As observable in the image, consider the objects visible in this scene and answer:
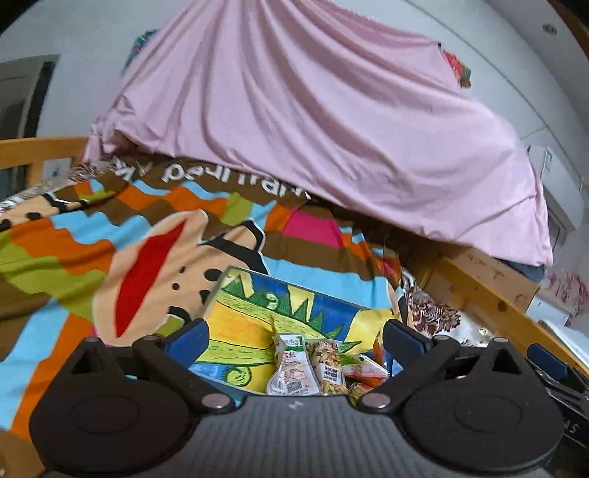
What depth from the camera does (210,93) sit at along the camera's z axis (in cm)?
70.4

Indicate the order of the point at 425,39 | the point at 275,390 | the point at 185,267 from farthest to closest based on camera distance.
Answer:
the point at 425,39, the point at 185,267, the point at 275,390

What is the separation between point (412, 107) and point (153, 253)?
748mm

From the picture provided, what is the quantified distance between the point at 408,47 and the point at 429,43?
13.4 centimetres

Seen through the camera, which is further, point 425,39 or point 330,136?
point 425,39

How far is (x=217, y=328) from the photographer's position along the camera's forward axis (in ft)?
1.308

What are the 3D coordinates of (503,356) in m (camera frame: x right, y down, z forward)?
(0.074, 0.036, 0.071)

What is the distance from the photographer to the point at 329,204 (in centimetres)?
72.3

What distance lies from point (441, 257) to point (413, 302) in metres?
0.209

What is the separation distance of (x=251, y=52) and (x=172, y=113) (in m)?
0.323

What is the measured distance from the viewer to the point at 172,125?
0.717 meters

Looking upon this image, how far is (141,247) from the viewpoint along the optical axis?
0.392 m

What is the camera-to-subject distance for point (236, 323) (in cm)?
42.3

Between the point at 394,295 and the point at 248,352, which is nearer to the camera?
the point at 248,352

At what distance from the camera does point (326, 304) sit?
52.0 centimetres

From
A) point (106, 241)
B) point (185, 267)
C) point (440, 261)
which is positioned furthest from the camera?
point (440, 261)

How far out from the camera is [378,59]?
63.9 cm

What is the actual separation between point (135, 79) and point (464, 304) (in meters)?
1.151

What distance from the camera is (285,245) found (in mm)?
585

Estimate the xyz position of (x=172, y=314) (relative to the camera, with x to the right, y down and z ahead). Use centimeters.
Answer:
(-18.0, 8.6, 36.1)

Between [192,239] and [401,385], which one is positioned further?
[192,239]

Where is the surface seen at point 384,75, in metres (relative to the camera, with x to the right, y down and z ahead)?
(0.257, -0.525, 0.638)

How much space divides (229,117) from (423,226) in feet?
2.079
